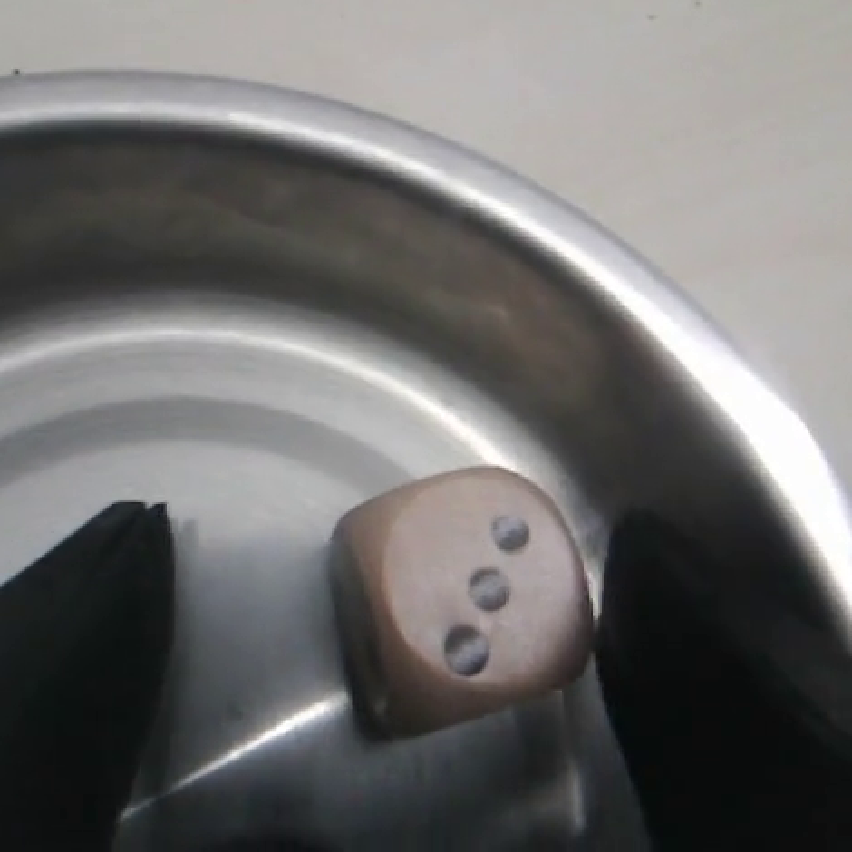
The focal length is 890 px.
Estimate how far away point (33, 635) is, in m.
0.08
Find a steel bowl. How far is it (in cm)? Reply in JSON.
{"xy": [693, 363], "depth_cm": 11.7}
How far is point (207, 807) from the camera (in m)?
0.13
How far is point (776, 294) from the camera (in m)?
0.17
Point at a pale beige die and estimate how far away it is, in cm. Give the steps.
Location: (466, 600)
Opposite edges: (424, 478), (492, 712)
Apparent size = √((492 − 424)² + (712 − 478)²) = 244 px
Actual size ≈ 2.9 cm
Distance from the camera = focal length × actual size ÷ apparent size = 890 × 2.9 ÷ 244 = 10.6 cm
